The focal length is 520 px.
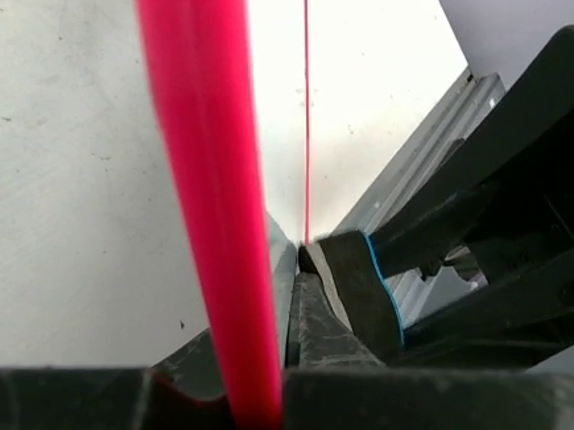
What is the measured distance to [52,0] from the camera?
31.7 cm

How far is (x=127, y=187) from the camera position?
32.6 cm

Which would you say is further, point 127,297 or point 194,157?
point 127,297

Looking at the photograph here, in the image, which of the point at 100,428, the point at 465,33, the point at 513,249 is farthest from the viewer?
the point at 465,33

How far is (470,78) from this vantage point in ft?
2.355

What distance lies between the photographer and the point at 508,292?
15.1 centimetres

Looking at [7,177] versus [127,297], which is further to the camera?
[127,297]

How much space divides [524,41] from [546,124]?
0.669m

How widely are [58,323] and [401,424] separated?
28.7cm

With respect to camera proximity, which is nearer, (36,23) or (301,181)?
(36,23)

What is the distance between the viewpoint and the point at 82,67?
32.2cm

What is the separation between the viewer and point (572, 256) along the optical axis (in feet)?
0.463

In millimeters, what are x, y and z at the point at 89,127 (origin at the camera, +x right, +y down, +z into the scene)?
(-119, -53, 317)

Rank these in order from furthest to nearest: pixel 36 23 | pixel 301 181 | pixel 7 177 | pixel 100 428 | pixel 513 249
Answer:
1. pixel 301 181
2. pixel 36 23
3. pixel 7 177
4. pixel 513 249
5. pixel 100 428

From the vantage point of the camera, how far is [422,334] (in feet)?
0.528

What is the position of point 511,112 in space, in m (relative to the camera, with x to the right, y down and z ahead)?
(0.069, -0.031, 0.156)

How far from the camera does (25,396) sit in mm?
34

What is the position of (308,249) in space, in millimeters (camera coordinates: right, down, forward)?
(6, 10, 150)

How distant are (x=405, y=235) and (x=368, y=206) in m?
0.327

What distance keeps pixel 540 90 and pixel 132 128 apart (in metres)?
0.257

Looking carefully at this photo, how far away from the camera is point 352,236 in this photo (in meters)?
0.153

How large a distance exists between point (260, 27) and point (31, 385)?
43.9cm

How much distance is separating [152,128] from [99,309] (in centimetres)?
12.2
